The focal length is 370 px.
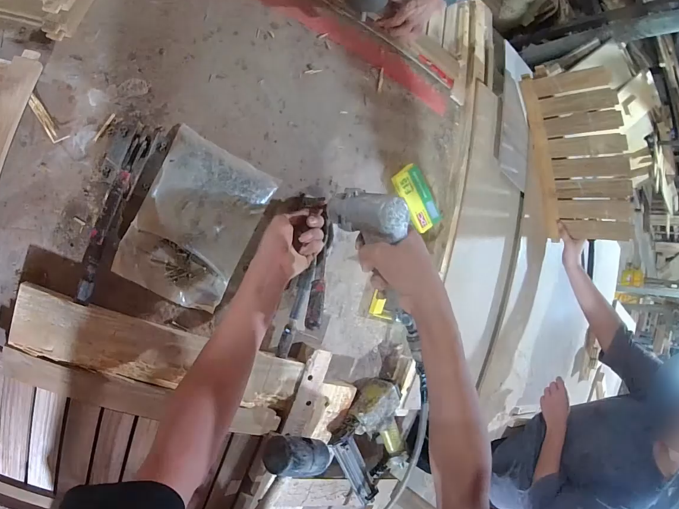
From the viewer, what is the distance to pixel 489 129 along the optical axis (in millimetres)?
775

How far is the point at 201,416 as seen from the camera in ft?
1.045

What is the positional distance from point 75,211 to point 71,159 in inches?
2.89

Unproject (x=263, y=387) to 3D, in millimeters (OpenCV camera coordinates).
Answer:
(-109, 202, 520)

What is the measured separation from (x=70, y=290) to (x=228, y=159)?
0.291 meters

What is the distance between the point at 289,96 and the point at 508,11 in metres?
2.321

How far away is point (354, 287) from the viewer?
2.104 feet

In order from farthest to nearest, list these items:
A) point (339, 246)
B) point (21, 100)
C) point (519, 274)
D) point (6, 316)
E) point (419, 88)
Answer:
point (519, 274) > point (419, 88) > point (339, 246) > point (6, 316) > point (21, 100)

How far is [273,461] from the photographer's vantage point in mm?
489

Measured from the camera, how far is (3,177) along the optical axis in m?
0.321

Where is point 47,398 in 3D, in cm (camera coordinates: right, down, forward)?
(-37.9, 20.5, 34.7)

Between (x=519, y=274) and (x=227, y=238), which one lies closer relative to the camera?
(x=227, y=238)

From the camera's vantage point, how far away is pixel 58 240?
0.378 m

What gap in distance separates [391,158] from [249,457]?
58.4cm

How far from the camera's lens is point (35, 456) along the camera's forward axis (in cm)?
33.4

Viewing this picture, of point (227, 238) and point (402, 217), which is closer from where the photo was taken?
point (402, 217)

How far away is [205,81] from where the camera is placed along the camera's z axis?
18.69 inches

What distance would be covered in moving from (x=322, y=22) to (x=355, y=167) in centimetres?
28.2

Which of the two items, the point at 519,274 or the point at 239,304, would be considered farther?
the point at 519,274

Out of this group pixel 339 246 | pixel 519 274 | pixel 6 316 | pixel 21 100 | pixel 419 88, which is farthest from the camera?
pixel 519 274

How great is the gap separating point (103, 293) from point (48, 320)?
8.8cm

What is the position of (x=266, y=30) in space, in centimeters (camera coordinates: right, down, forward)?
(-10.4, -37.4, 52.0)

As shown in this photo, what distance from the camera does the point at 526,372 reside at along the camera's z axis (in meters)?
0.944
